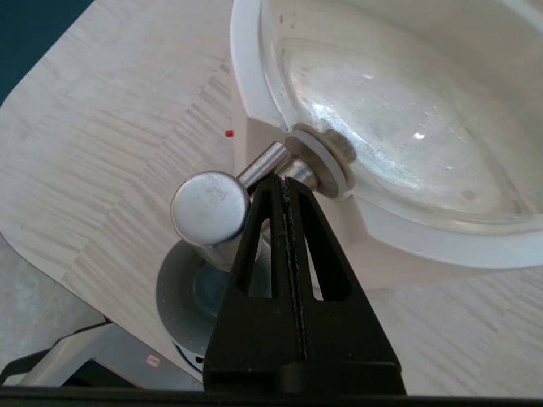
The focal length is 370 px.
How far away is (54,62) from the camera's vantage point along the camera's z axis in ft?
1.318

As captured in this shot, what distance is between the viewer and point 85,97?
39.4cm

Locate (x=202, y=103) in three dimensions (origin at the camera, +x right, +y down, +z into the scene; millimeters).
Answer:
(-79, -113, 405)

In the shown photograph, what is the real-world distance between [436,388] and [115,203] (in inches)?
14.18

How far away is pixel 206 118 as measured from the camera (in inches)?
15.75

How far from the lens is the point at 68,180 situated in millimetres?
367

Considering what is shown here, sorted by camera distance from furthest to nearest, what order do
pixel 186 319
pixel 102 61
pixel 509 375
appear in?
1. pixel 102 61
2. pixel 509 375
3. pixel 186 319

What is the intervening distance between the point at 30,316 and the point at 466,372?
3.793 ft

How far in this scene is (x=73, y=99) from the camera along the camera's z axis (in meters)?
0.391

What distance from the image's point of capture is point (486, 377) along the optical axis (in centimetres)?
35.4

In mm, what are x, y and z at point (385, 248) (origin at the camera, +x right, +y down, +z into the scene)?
(41, 16, 136)

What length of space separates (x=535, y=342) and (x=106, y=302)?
0.416 m

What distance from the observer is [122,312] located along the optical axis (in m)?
0.342

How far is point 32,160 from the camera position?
369 millimetres

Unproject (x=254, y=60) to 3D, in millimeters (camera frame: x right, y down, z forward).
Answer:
(-8, -60, 153)

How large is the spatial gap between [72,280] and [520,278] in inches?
17.53

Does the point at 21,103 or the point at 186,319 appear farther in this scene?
the point at 21,103

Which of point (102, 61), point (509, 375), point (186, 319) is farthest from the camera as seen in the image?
point (102, 61)

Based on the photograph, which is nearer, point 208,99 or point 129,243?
point 129,243

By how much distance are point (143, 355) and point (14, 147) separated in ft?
1.969

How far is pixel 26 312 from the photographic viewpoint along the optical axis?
1043 mm

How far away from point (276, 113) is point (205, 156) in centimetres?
25.3
